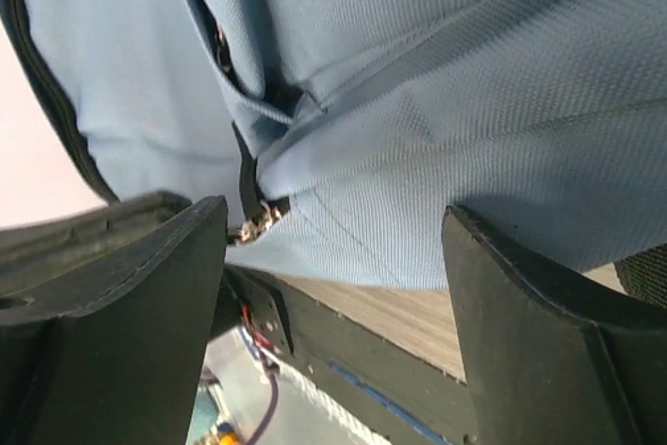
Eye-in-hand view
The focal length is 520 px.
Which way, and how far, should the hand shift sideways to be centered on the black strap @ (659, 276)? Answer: It comes to 9.2cm to the right.
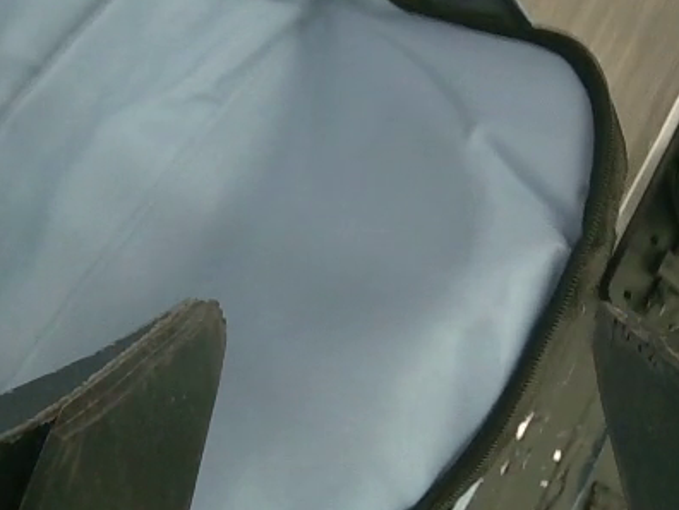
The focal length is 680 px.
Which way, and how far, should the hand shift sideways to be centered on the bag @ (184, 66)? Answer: It comes to 9.2cm to the left.
